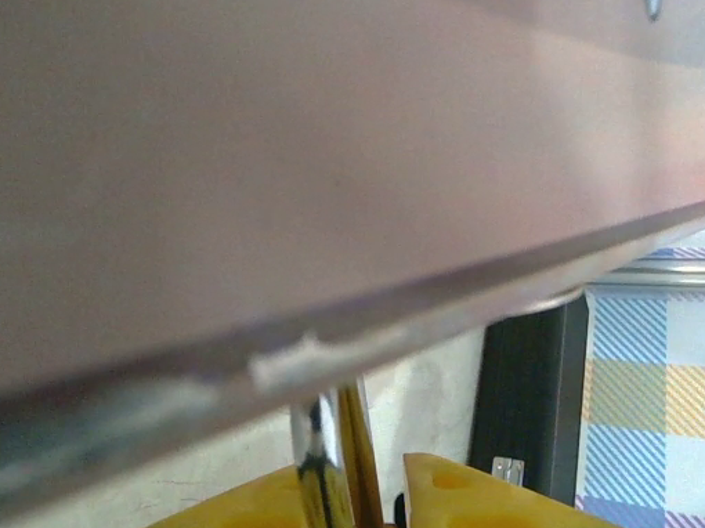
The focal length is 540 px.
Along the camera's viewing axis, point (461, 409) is 429 millimetres out.
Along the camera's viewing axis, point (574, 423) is 530 millimetres out.
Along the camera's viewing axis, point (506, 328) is 477 millimetres out.
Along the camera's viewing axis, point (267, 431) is 203 millimetres out.
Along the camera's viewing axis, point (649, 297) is 718 millimetres out.
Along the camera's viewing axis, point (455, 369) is 412 millimetres out.
